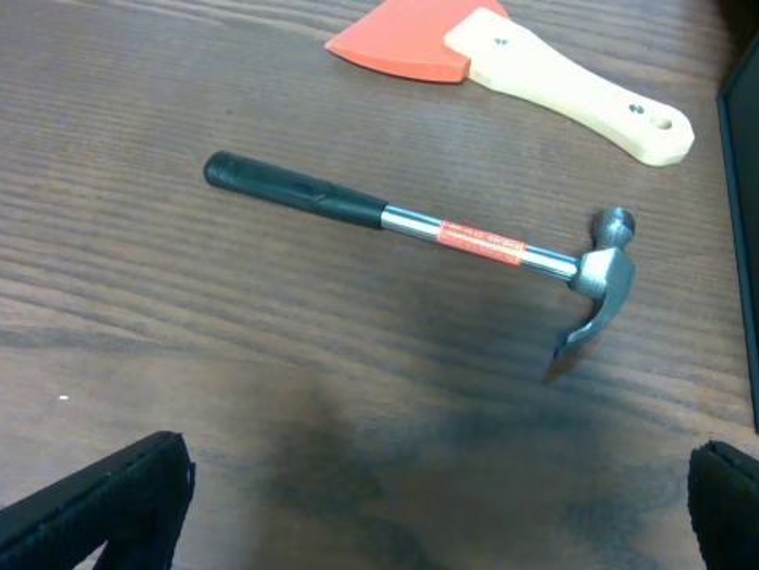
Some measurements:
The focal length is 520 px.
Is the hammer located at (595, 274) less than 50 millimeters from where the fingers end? no
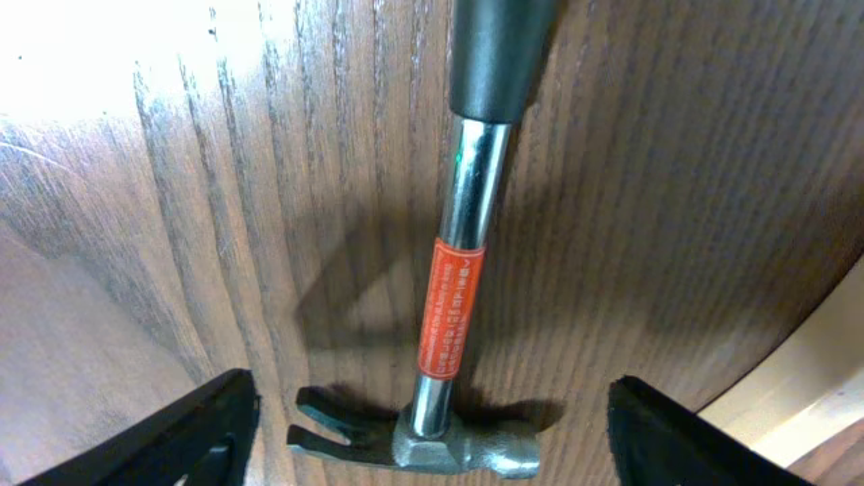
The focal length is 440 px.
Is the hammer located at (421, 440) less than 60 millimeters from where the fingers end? yes
